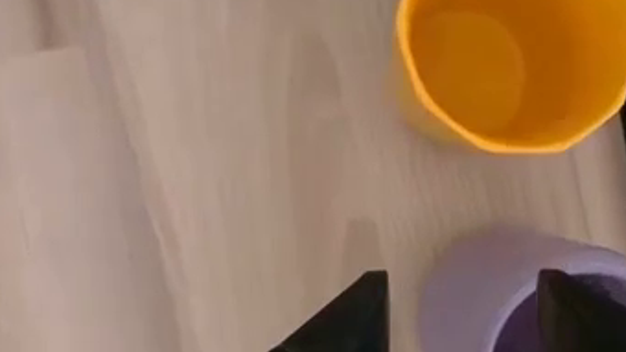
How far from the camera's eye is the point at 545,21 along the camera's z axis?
25.7 cm

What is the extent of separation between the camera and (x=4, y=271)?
0.347 metres

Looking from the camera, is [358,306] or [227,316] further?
[227,316]

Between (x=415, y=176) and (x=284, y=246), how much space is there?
7.3cm

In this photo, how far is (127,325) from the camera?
34.5cm

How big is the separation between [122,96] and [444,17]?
0.160 meters

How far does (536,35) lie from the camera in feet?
0.894

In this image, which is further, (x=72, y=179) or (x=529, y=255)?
(x=72, y=179)

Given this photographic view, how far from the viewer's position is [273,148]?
0.989ft

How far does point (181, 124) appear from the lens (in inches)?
11.92

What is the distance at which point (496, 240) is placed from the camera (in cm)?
27.2

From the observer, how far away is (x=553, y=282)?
95mm

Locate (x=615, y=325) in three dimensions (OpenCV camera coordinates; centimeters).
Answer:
(4.1, 2.0, 7.6)

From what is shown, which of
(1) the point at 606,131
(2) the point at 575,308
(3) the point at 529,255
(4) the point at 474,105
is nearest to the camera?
(2) the point at 575,308

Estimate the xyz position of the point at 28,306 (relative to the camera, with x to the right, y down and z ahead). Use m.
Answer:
(-0.149, 0.070, 0.346)

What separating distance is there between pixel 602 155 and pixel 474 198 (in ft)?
0.314

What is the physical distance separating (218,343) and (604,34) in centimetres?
22.4

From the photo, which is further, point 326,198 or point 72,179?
point 72,179

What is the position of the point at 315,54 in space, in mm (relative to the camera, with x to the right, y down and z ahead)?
(2, -60, 302)

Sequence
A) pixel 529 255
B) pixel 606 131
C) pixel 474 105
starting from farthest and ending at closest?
pixel 606 131
pixel 474 105
pixel 529 255

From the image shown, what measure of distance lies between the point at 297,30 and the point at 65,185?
0.500 ft

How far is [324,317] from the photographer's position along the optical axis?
0.086 m

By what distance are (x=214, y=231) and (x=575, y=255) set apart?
17.1 centimetres
